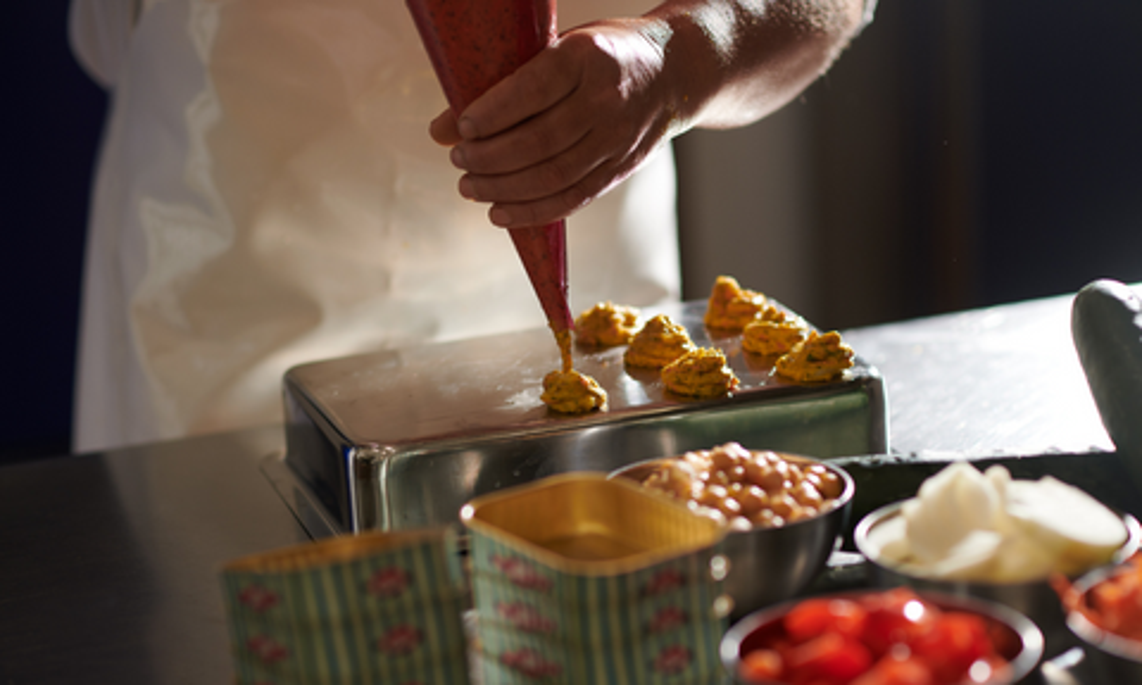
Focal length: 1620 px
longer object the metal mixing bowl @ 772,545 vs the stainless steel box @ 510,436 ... The stainless steel box
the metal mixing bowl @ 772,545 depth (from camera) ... 71 cm
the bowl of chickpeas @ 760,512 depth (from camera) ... 73 cm
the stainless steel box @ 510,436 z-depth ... 91 cm
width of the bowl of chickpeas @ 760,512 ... 10 cm
